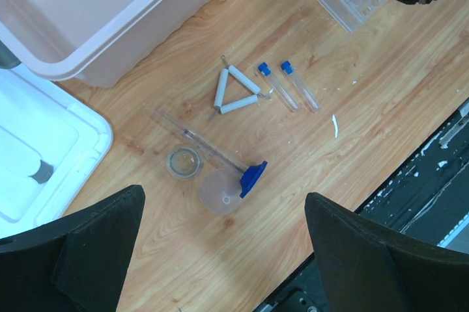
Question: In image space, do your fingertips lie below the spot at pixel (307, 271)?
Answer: No.

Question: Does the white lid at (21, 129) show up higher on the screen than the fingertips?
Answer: Yes.

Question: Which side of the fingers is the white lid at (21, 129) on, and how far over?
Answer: Estimate: 27.8 centimetres to the left.

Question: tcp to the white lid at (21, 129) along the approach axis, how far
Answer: The white lid at (21, 129) is 18.6 centimetres ahead.

